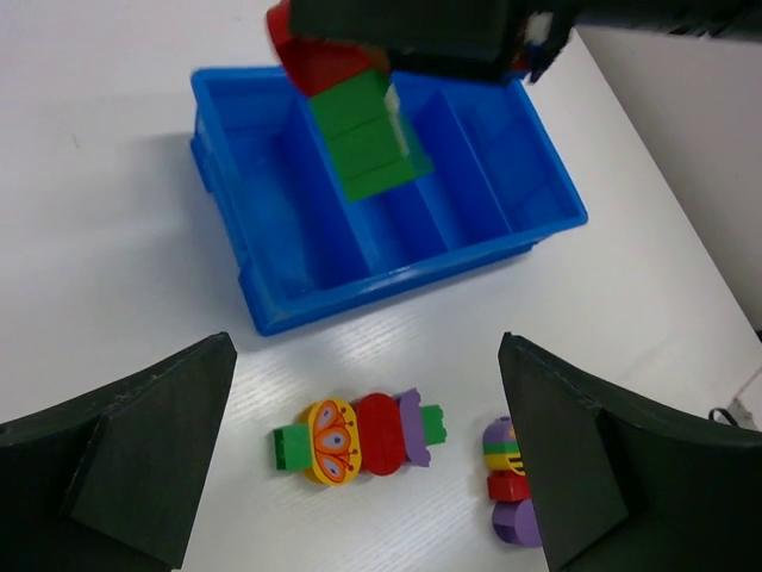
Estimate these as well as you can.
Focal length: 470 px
Q1. From the camera's view, does the green lego brick located at x=292, y=437 sit left or right of the gripper?
A1. Left.

Q2. Should the robot shift its gripper right or left to close the space between the gripper and the red lego located at x=316, y=64?
A2. Left.

Q3. In camera depth, does carrying the green lego brick located at x=292, y=437 to the red lego located at x=316, y=64 take it farther from the lens or closer to the lens?
A3. Closer.

Q4. Along the horizontal axis, is the gripper to the left of the blue tray located at x=318, y=255? (yes/no)
A4. No.

Q5. Looking at the frame, which way is the blue tray located at x=318, y=255 from the green lego brick located at x=292, y=437, up or down?
A5. Up.

Q6. in the photo, does the blue tray located at x=318, y=255 have to go down or up to get to the red lego located at x=316, y=64?
A6. Up.

